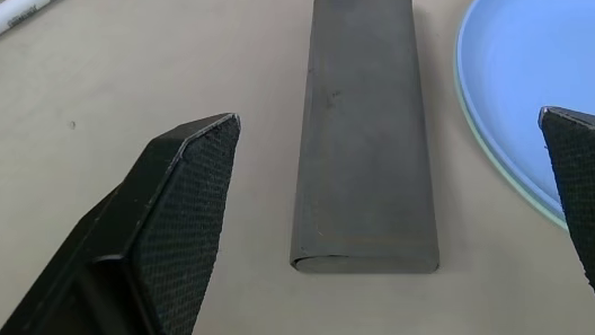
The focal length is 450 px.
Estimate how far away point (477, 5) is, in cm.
25.1
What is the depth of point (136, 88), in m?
0.256
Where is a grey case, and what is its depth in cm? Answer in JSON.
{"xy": [365, 203], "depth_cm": 19.0}
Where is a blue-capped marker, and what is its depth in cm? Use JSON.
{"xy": [19, 7], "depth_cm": 28.1}
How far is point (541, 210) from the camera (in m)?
0.200
